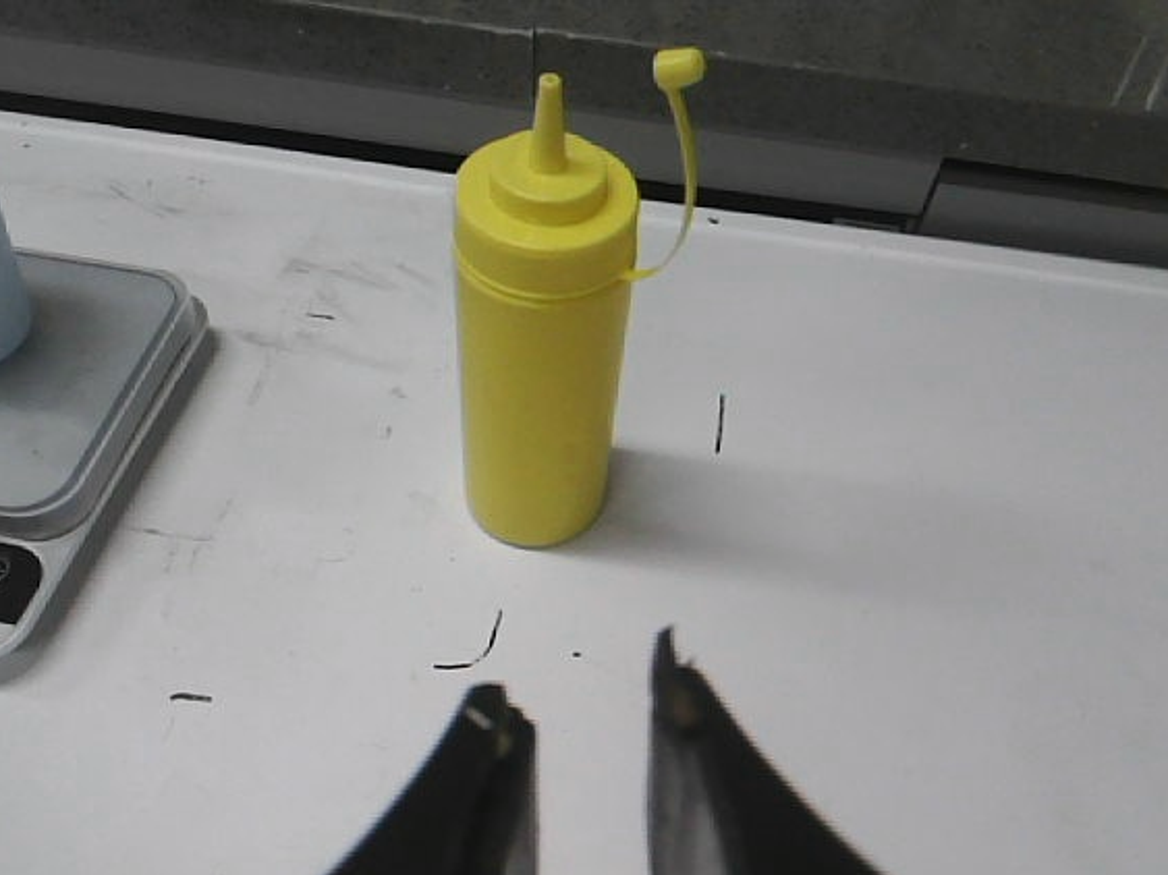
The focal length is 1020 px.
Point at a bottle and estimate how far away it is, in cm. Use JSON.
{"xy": [544, 198], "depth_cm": 31.9}
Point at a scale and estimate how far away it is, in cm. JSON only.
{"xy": [32, 446], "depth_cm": 41.3}
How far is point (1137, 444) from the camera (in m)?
0.496
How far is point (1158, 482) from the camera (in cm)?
48.2
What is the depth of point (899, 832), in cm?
37.2
